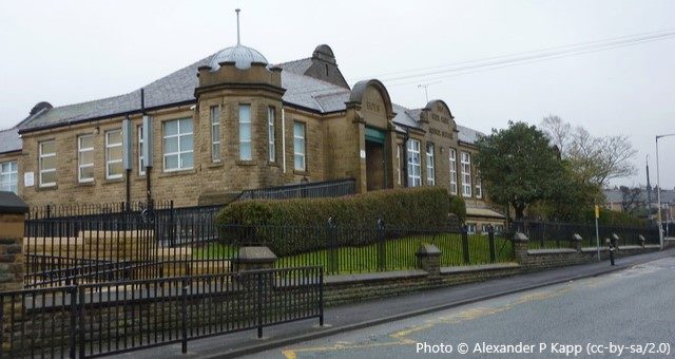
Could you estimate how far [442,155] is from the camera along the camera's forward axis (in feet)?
135

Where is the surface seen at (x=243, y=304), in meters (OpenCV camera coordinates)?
(-1.47, 1.95, 10.85)

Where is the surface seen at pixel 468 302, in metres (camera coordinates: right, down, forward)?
(3.18, 2.97, 16.84)

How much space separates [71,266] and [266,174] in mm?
13893

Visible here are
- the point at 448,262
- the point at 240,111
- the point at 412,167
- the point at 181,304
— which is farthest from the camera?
the point at 412,167

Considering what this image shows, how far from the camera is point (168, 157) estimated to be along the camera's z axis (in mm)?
29203

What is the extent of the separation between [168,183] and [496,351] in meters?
21.7

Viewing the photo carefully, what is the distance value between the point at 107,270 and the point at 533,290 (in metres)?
12.5

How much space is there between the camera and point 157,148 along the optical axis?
96.7 ft

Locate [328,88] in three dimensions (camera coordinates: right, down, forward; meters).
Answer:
(-0.47, -4.78, 36.50)

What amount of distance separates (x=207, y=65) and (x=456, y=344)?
1953 cm

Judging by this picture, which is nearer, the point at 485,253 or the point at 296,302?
the point at 296,302

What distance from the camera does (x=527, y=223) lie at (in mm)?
28984

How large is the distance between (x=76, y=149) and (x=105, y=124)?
216cm

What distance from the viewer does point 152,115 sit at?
29.7 m

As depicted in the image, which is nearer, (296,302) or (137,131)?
(296,302)

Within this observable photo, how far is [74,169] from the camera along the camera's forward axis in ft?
105

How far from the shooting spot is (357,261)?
58.1ft

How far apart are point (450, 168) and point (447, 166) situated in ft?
4.62

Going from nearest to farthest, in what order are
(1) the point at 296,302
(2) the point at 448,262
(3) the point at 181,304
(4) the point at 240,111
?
(3) the point at 181,304 → (1) the point at 296,302 → (2) the point at 448,262 → (4) the point at 240,111

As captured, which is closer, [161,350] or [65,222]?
[161,350]

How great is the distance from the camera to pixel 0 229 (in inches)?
351

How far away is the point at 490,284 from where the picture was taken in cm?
2172
